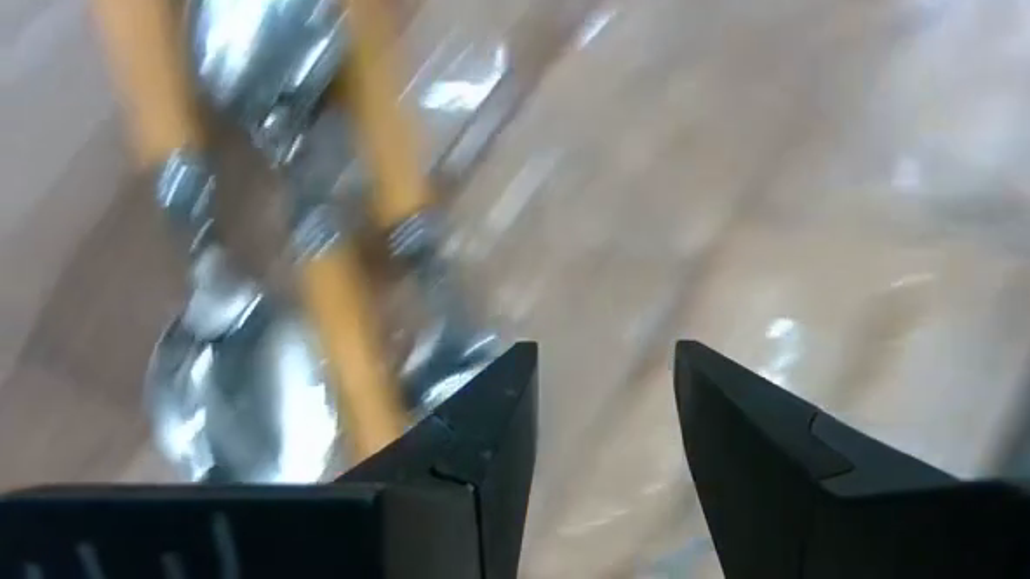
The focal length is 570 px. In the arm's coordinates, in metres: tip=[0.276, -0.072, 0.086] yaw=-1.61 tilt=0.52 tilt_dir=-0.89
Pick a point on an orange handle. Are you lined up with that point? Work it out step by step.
Orange handle: at (334, 280)
Where the gripper would land: (486, 322)
Error right in the picture ≈ -0.049 m
Error up in the picture ≈ 0.016 m
Picture right, in the arm's axes = (cos(yaw), sin(yaw)) = (cos(-1.61), sin(-1.61)) = (-0.039, -0.999)
Picture up, in the arm's axes = (-sin(yaw), cos(yaw)) = (0.999, -0.039)
Move = error right × picture right + error up × picture up = -0.049 × (-0.039, -0.999) + 0.016 × (0.999, -0.039) = (0.018, 0.048) m
Goal = tip + move = (0.276, -0.072) + (0.018, 0.048) = (0.294, -0.024) m
Length of the move = √(0.018² + 0.048²) = 0.051 m
Lined up (within 0.02 m)? 0.051 ≥ 0.02, so no
